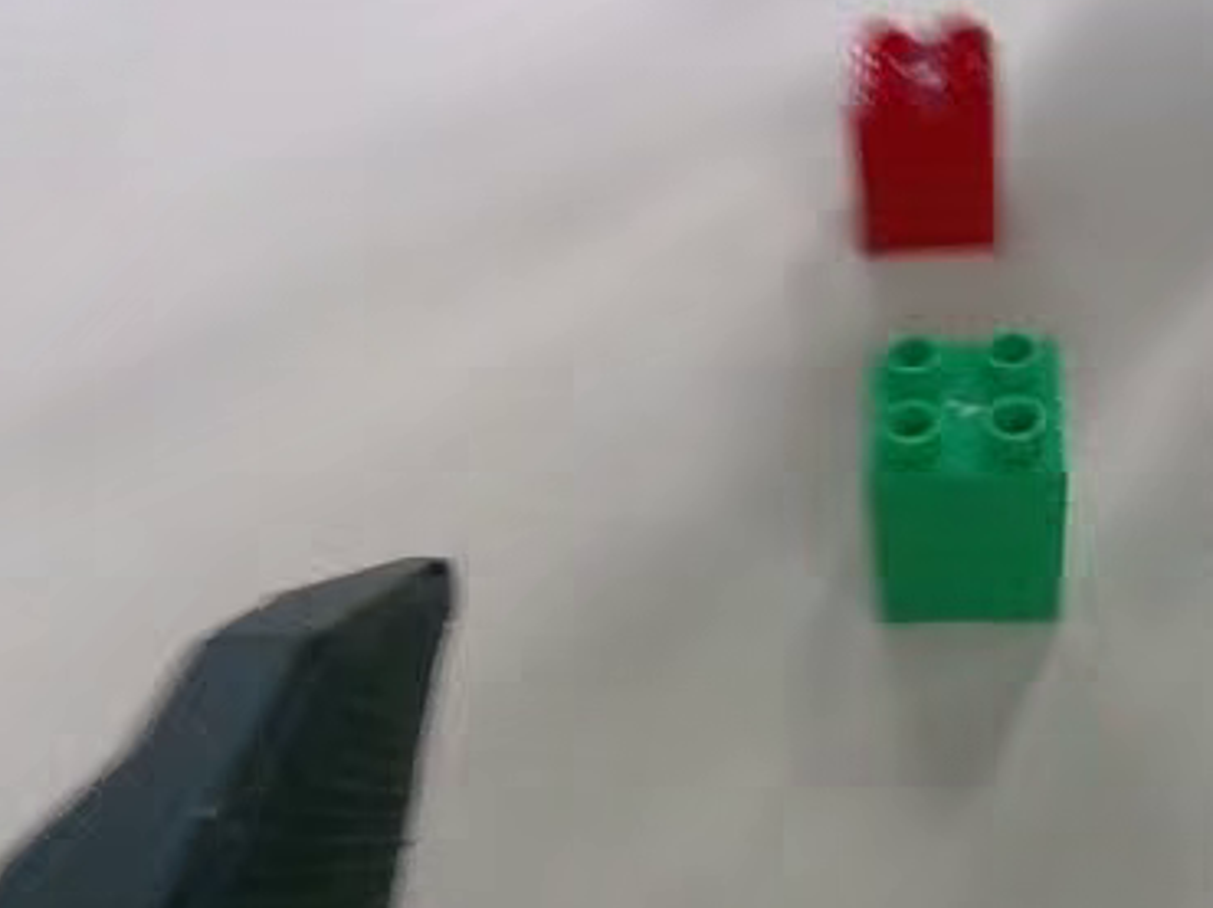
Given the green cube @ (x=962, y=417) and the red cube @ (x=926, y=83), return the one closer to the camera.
the green cube

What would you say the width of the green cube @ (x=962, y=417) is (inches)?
1.2 inches

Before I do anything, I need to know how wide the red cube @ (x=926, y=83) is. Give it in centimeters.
2.8 centimeters

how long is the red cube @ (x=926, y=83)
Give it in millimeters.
45 millimeters

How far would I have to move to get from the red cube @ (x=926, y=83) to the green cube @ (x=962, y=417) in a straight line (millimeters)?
99 millimeters

